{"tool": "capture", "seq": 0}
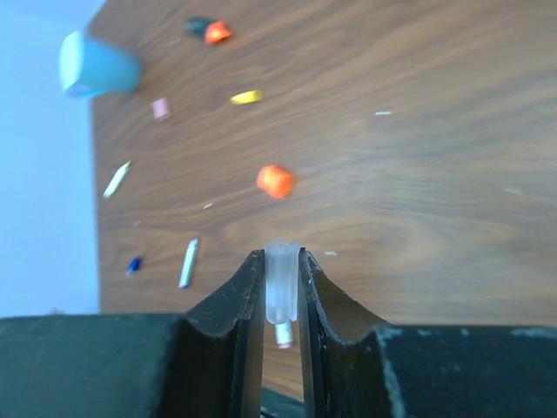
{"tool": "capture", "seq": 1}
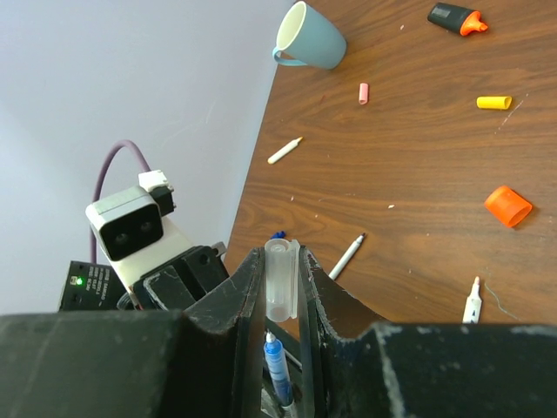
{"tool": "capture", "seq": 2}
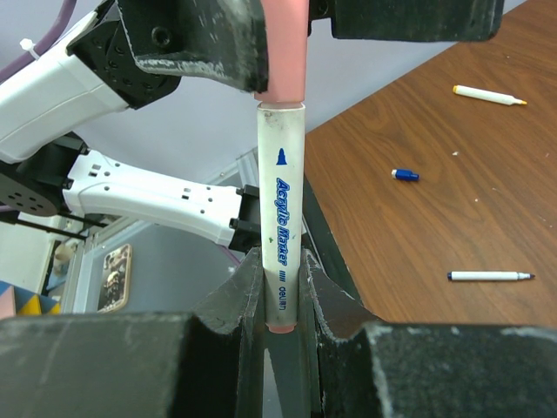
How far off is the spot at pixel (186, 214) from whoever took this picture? Around 0.401 m.
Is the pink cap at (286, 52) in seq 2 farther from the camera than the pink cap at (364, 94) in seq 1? Nope.
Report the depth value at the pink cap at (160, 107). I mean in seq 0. Around 0.556 m.
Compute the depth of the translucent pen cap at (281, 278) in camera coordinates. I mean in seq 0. Around 0.150 m.
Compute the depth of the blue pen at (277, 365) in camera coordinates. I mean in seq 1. Around 0.173 m.
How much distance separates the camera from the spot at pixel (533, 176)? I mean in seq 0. Around 0.227 m.
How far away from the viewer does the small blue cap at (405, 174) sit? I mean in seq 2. Around 0.510 m.
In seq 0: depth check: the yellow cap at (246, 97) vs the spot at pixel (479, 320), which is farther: The yellow cap at (246, 97).
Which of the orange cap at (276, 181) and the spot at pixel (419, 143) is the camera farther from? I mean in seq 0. The orange cap at (276, 181).
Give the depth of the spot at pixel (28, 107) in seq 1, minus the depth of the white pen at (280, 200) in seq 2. 0.524 m.
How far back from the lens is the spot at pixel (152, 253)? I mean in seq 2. Around 0.714 m.
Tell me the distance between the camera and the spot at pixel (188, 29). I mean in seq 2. Around 0.092 m.
